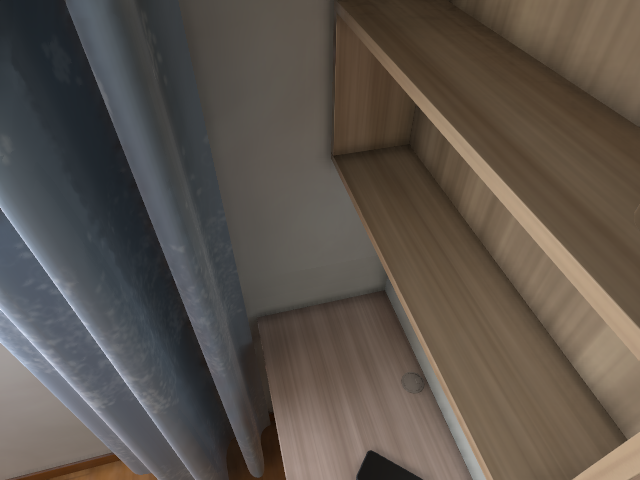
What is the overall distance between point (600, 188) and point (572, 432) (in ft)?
1.06

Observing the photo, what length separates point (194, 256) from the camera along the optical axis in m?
0.73

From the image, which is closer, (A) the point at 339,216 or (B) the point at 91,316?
(B) the point at 91,316

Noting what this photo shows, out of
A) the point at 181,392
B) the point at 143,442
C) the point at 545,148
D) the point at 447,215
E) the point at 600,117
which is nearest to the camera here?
the point at 545,148

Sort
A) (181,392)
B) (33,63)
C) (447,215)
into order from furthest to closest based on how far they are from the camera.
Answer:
(181,392) > (447,215) > (33,63)

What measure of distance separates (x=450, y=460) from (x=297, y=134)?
831mm

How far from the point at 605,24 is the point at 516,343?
40.0cm

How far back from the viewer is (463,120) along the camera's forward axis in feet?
1.40

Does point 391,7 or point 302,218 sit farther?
point 302,218

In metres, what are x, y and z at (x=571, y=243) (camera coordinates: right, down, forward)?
(0.181, 0.003, 0.304)

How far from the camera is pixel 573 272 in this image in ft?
0.97

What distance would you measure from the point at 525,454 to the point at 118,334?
2.117 ft

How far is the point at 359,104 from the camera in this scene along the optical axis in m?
0.84

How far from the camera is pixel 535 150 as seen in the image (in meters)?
0.39

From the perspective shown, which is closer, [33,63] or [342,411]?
[33,63]

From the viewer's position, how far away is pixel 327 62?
78.6cm

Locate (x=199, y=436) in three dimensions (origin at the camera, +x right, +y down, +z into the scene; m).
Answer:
(-0.338, 0.551, 1.182)

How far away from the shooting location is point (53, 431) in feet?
4.73

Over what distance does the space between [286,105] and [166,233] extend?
1.135ft

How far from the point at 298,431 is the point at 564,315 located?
717 millimetres

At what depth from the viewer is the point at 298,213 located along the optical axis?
103.1cm

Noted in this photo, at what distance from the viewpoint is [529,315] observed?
0.62 metres

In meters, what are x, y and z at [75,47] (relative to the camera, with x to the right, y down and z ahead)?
(-0.350, -0.276, 0.604)
